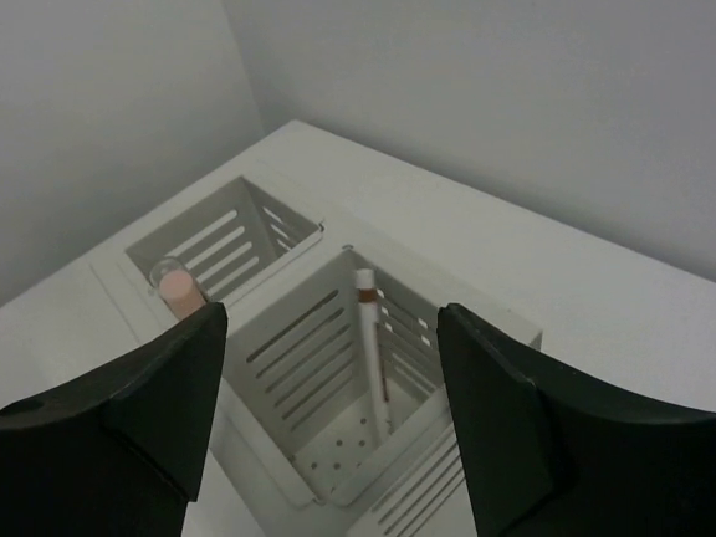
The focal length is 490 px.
### How far in front of the tool tip does the white stick sit along the gripper's axis, ignoring sideways offset in inches?
About 1.6 inches

### Would you say the white stick is left or right of the gripper?
Right

